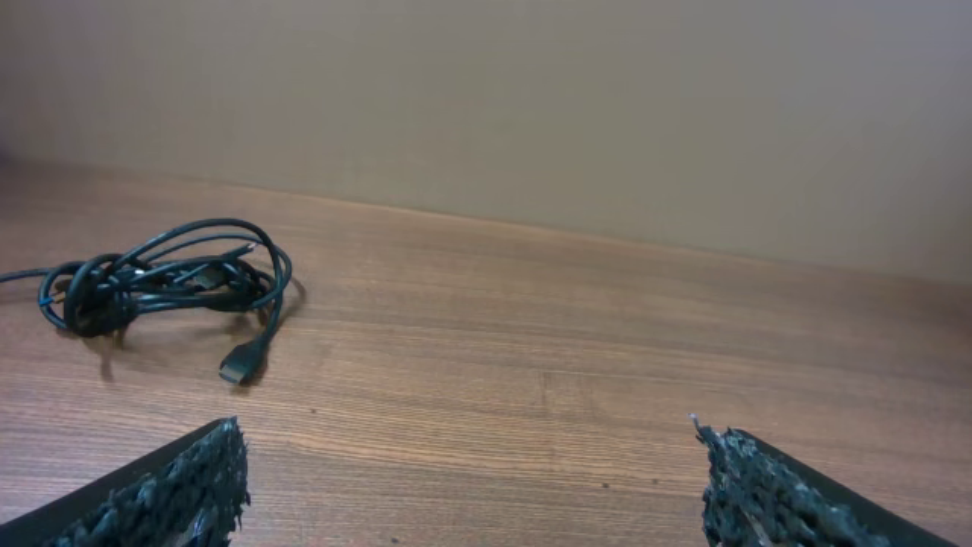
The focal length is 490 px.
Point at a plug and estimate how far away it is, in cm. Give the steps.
Position in the image: (240, 363)
Endpoints: (226, 379), (264, 341)
Span in the image = √((264 - 226)² + (379 - 341)²) = 54 px
Actual span ≈ 3.8 cm
Distance from the camera = focal length × actual span / span in the image = 490 × 3.8 / 54 = 34.5 cm
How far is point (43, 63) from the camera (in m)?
0.532
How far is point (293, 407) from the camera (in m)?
0.317
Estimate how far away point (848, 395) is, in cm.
42.0
